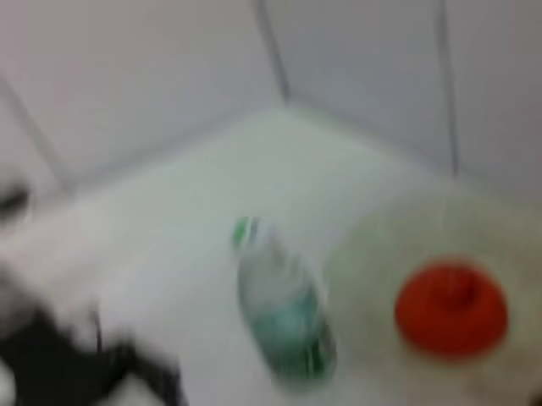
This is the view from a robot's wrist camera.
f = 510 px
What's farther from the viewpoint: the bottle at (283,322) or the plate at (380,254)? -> plate
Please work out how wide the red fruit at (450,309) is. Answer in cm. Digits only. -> 8.5
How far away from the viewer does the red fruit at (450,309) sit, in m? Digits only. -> 0.387
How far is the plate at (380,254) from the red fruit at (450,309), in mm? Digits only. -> 113
